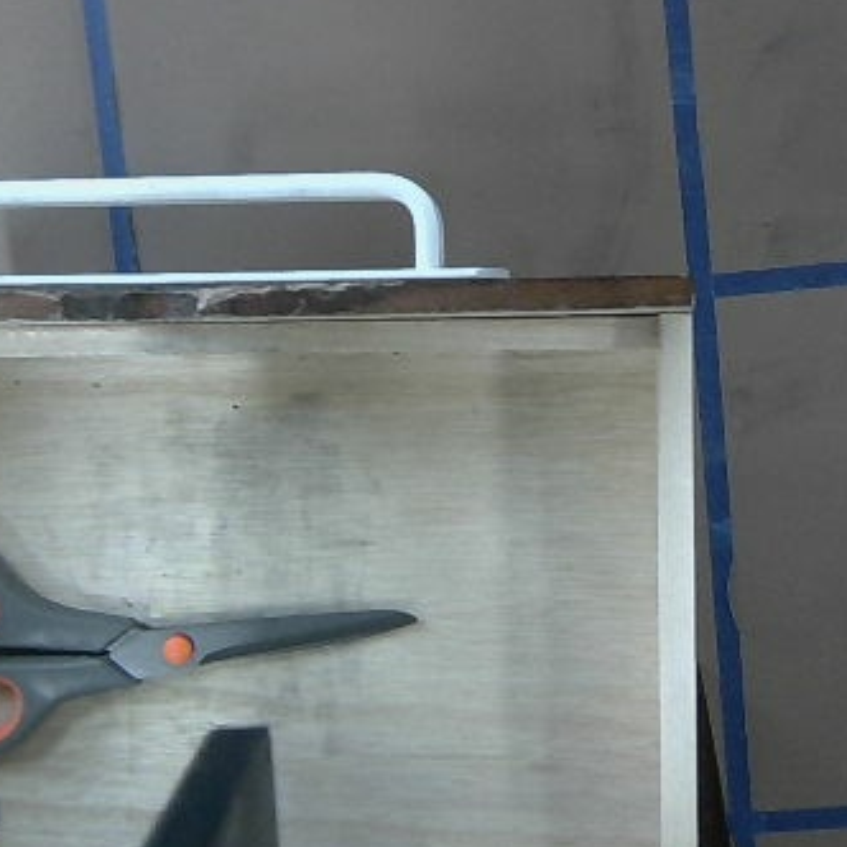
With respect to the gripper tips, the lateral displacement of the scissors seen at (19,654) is 19 cm to the left.
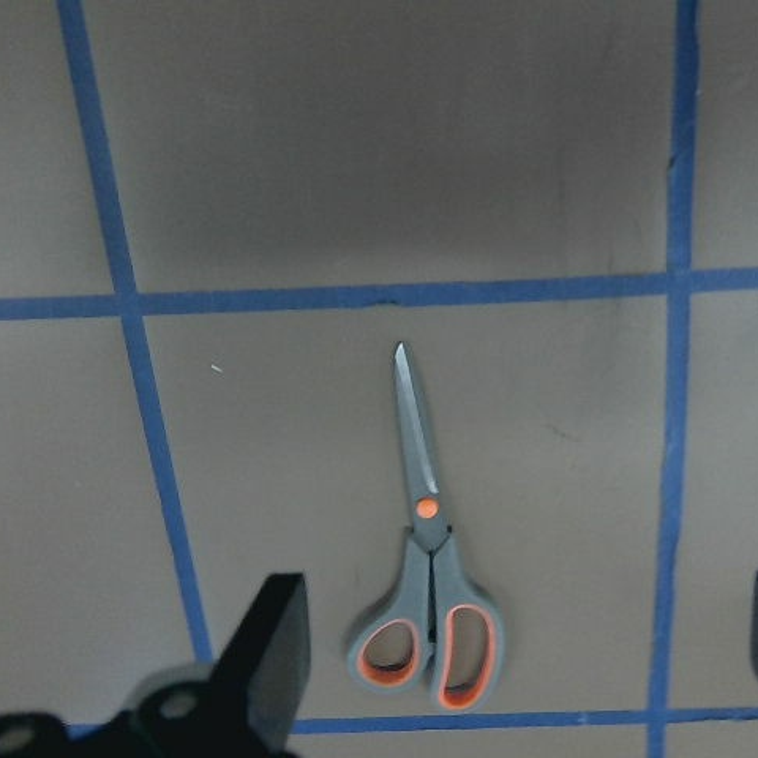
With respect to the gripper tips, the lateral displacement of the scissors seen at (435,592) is 3 cm to the left.
